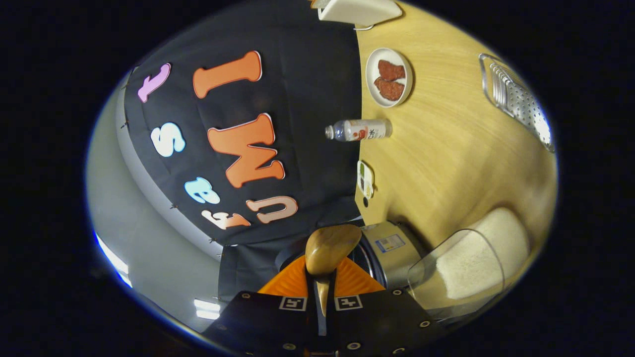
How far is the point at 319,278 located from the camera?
100 mm

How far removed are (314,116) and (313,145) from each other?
0.15m

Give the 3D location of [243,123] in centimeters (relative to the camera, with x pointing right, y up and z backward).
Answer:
(-30.9, 27.6, -57.1)

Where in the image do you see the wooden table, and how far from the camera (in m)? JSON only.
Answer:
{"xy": [446, 163], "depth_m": 0.233}

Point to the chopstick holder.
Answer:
[518, 98]

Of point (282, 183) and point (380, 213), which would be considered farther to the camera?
point (282, 183)

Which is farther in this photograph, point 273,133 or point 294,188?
point 294,188

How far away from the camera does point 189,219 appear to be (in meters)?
0.89

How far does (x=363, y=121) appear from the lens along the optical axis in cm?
39.0

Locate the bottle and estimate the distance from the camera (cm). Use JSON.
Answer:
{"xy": [359, 130], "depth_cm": 38.7}

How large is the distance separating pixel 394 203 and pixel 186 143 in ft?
3.15

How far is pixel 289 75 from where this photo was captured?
0.46 m

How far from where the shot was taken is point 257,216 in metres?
0.96

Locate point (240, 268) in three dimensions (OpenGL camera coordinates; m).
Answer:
(-0.632, -0.806, -1.011)

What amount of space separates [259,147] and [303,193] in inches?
15.15

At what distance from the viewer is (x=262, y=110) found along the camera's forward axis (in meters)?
0.55

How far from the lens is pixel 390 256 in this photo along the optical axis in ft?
0.86

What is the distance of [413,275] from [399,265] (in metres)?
0.05

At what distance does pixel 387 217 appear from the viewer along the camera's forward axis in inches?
22.97

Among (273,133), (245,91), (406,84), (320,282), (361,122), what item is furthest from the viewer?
(273,133)

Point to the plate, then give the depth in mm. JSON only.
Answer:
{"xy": [390, 78], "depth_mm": 295}

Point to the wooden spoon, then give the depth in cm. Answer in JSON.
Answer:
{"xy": [330, 248], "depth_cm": 9.6}
